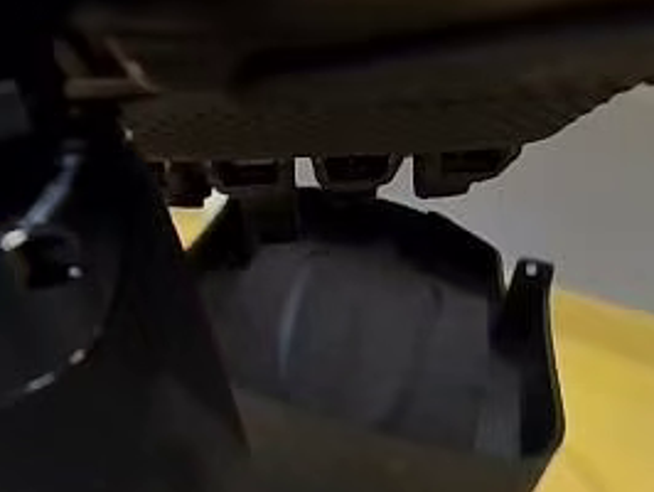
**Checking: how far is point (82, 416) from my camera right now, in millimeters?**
Estimated at 57 mm.

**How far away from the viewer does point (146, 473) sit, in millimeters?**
The depth is 62 mm.

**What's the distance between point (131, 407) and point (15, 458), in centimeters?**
My estimate is 1.0 cm.

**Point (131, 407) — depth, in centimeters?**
It's about 6.0 cm away.

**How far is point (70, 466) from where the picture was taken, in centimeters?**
Estimated at 5.8 cm.

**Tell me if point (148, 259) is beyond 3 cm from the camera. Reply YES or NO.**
YES

